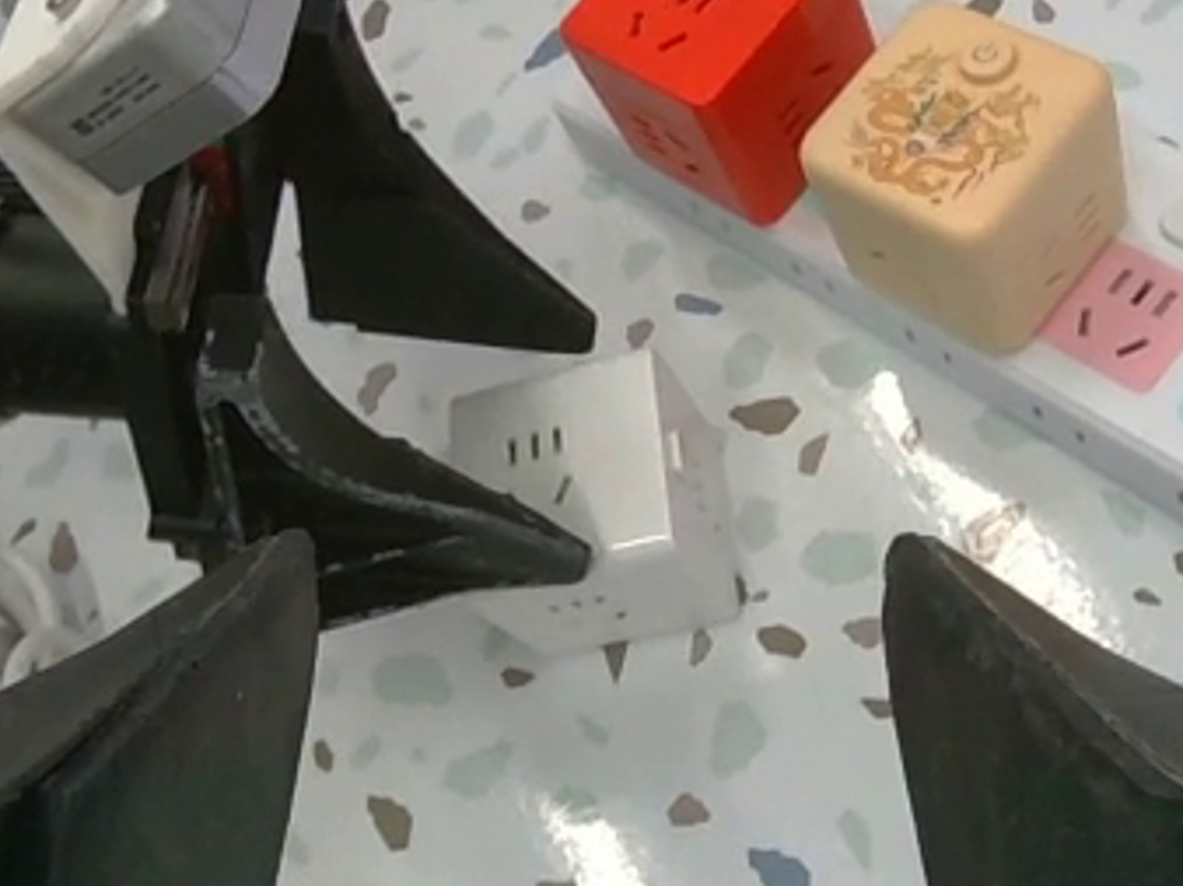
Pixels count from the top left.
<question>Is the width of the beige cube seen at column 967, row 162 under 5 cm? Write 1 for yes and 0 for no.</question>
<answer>0</answer>
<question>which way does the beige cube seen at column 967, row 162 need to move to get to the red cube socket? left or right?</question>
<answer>left</answer>
